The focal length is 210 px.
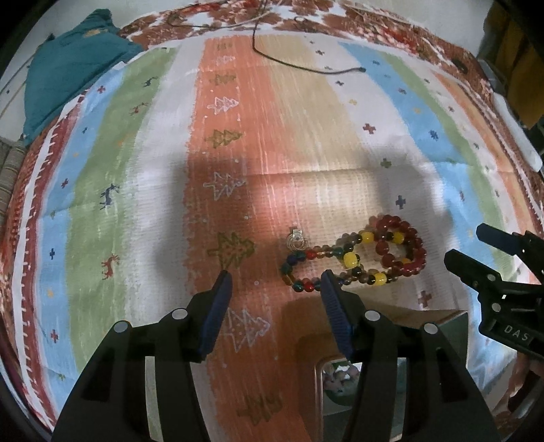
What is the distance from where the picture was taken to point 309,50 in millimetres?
309

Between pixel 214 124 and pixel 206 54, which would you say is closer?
pixel 214 124

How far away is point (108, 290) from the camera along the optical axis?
154 mm

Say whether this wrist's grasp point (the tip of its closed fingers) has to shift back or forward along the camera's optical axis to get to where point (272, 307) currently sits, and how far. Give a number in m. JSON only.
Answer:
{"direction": "forward", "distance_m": 0.033}

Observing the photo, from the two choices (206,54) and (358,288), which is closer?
(358,288)

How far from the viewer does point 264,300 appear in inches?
6.48

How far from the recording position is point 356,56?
324mm

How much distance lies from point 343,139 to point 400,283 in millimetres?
178

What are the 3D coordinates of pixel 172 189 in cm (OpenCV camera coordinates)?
(-10.4, -3.5, 19.2)

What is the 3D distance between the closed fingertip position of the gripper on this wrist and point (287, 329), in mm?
60

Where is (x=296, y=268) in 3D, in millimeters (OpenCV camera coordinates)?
(18, 38, 177)

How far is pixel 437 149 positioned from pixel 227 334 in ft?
1.226

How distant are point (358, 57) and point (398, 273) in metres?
0.447

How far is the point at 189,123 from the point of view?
0.733ft

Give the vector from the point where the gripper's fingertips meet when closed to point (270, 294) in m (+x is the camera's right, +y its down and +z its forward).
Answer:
(-0.004, 0.023, 0.036)

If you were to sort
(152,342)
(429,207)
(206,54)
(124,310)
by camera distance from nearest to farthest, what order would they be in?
(152,342) < (124,310) < (429,207) < (206,54)

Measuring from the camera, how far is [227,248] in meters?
0.178

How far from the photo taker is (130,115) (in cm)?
22.9

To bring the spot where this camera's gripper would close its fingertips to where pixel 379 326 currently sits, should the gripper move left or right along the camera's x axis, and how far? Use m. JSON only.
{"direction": "right", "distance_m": 0.040}

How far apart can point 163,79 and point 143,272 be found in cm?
31.9

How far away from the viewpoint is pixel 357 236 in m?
0.192

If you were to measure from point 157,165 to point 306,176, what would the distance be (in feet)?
0.535

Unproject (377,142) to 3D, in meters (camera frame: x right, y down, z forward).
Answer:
(0.133, -0.107, 0.235)

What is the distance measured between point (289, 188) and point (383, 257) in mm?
114

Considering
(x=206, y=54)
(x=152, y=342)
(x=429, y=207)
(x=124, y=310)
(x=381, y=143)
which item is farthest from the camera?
(x=206, y=54)

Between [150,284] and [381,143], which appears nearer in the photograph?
[150,284]

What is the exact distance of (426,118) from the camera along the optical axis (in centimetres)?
26.9
